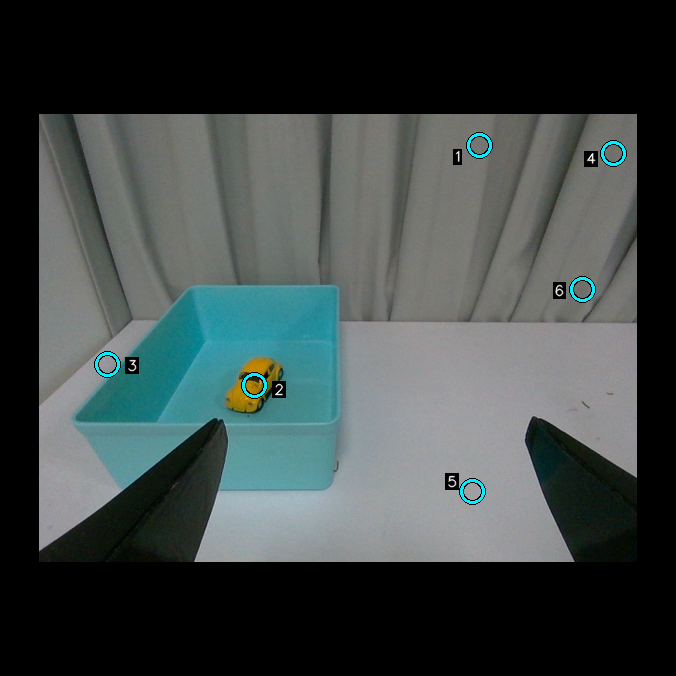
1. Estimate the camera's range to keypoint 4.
~522 mm
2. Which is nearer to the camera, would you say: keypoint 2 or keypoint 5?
keypoint 5
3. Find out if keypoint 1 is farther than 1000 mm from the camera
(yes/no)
no
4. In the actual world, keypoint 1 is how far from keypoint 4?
~189 mm
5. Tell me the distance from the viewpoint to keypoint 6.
~630 mm
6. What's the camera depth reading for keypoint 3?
~582 mm
